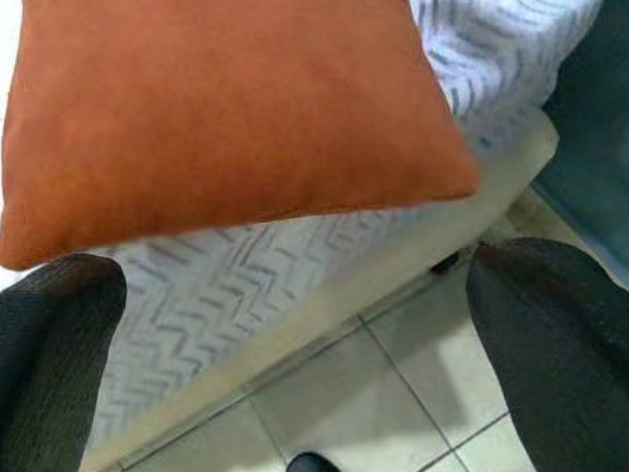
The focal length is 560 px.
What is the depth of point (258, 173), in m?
0.263
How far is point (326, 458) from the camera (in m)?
0.705
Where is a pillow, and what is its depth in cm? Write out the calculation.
Pixel: (223, 68)
Opposite edges: (13, 80), (436, 80)
Size in pixels = 436 - 13 = 423 px
True size: about 21.7 cm
Depth = focal length * true size / size in pixels = 560 * 21.7 / 423 = 28.7 cm
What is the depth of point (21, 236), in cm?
26.7
